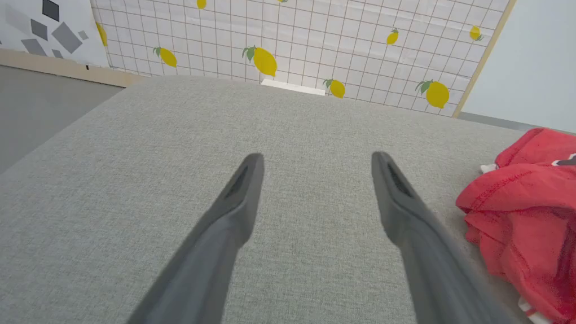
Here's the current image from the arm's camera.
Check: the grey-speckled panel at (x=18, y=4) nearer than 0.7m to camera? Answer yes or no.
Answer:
No.
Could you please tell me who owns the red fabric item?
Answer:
The photo doesn't show who owns it, so I can't tell.
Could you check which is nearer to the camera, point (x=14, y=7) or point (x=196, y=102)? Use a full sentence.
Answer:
Point (x=14, y=7) and point (x=196, y=102) differ in depth, and the closer of them is point (x=196, y=102).
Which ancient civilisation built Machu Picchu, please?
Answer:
The Inca
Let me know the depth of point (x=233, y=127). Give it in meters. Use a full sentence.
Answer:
The distance between the lens and point (x=233, y=127) is 0.323m.
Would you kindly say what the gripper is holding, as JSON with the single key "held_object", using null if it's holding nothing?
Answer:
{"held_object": null}
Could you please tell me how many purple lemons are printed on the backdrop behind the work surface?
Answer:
The lemons printed on the backdrop are yellow, not purple.
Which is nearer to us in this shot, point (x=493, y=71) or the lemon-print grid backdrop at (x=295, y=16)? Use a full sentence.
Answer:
Comparing how far point (x=493, y=71) and the lemon-print grid backdrop at (x=295, y=16) are from the camera, the nearer is the lemon-print grid backdrop at (x=295, y=16).
